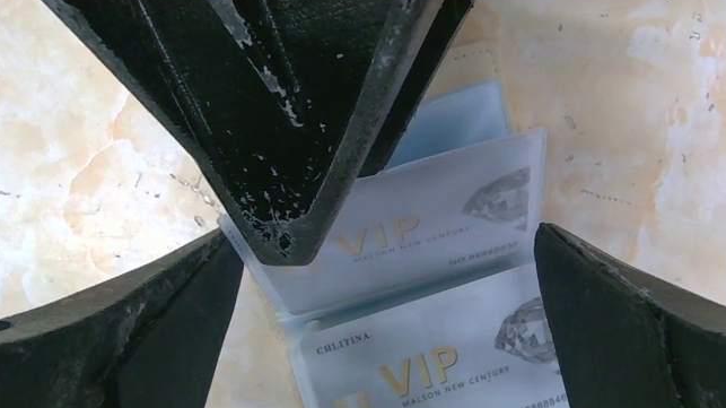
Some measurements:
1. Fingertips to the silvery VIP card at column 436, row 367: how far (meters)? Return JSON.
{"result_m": 0.051}
